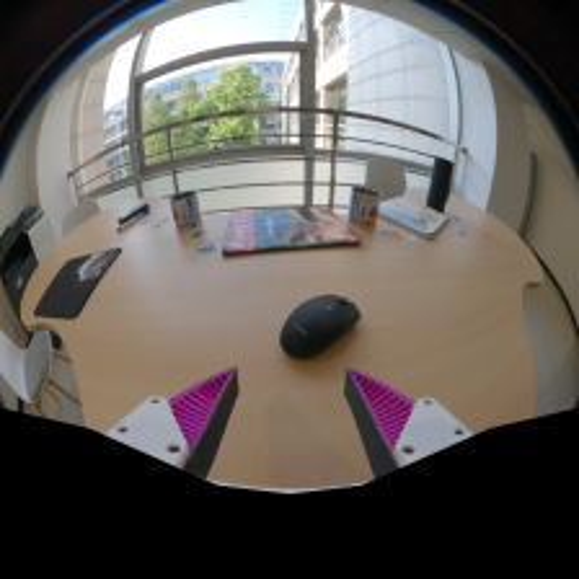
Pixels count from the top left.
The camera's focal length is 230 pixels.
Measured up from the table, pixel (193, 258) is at 0 mm.
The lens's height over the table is 227 mm.
